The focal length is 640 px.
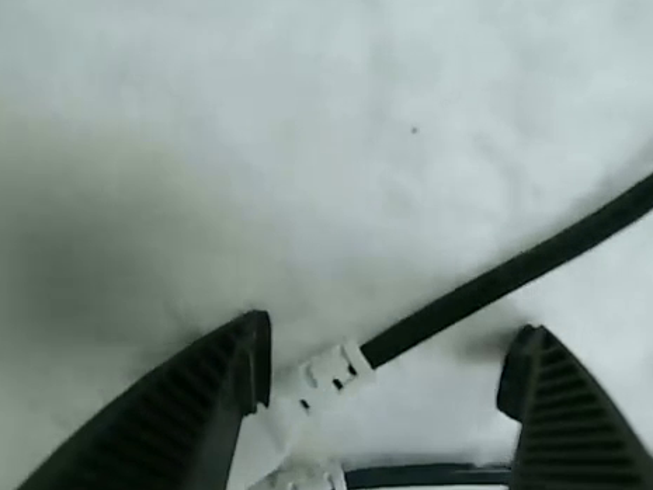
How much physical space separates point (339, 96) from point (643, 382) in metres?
0.09

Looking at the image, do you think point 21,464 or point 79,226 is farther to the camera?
point 21,464

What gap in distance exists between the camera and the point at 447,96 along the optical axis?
0.351 ft

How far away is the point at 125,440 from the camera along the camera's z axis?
9.3 centimetres

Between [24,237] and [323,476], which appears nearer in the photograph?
[24,237]

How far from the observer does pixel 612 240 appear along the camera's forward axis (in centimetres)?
12.1

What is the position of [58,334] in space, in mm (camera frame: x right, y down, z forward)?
(-56, 19, 132)

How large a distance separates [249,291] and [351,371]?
2.9 cm

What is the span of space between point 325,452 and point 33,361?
0.07m

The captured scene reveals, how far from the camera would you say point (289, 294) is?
128mm

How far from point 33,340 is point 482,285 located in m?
0.09

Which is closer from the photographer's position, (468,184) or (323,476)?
(468,184)

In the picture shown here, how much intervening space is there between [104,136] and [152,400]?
0.151ft

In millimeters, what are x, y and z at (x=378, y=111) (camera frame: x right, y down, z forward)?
(9, -23, 108)

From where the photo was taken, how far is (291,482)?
6.01 inches

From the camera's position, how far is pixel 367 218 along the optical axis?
11.9 centimetres

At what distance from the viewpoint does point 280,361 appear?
0.14 m

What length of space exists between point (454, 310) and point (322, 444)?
0.05m

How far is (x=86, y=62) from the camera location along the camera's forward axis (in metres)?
0.10

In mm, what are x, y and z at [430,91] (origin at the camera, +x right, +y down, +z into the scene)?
(17, -25, 107)

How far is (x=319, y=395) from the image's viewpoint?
13.8 cm
